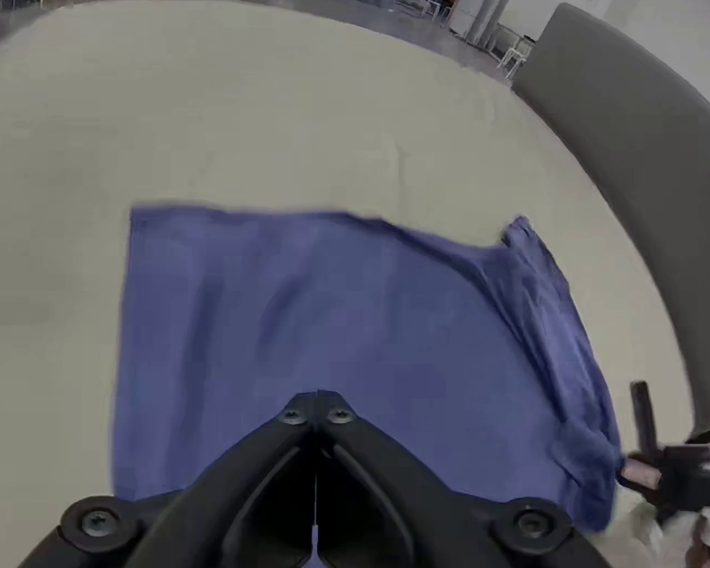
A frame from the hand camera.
Operator: Check if the spot at pixel <206, 338> is closer to camera than the spot at pixel <132, 54>. Return a boolean.
Robot: True
Operator: The spot at pixel <480, 204> or the spot at pixel <139, 240>: which one is nearer the camera?
Robot: The spot at pixel <139, 240>.
Operator: The spot at pixel <549, 445> and the spot at pixel <122, 36>: which is further from the camera?
Robot: The spot at pixel <122, 36>.
Operator: Say the depth of the spot at pixel <517, 391>. [mm]
Robot: 303 millimeters.
Operator: For the log: distance between the spot at pixel <132, 54> and the spot at pixel <139, 240>? [mm]
Robot: 498 millimeters.
Operator: Judging from the image, how far is the spot at pixel <122, 36> from the spot at pixel <517, 391>? [mm]
Robot: 994 millimeters.
